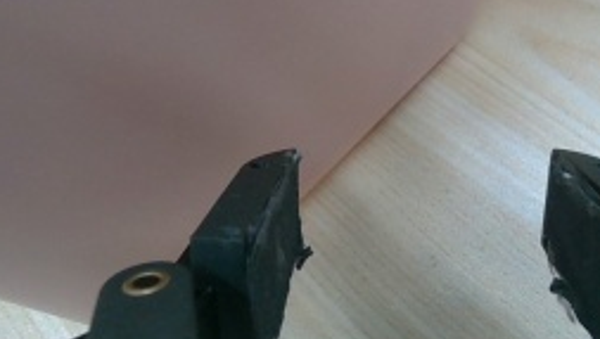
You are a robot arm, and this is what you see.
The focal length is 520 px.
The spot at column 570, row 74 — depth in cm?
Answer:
~15 cm
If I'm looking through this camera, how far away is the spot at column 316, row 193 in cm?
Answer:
~15 cm
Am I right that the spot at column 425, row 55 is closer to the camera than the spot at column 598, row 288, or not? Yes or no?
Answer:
no
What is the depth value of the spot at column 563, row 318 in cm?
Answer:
~12 cm
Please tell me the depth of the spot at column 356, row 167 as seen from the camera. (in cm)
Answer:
~15 cm
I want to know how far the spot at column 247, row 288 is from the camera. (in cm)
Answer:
~7 cm
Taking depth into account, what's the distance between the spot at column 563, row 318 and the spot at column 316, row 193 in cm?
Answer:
~7 cm
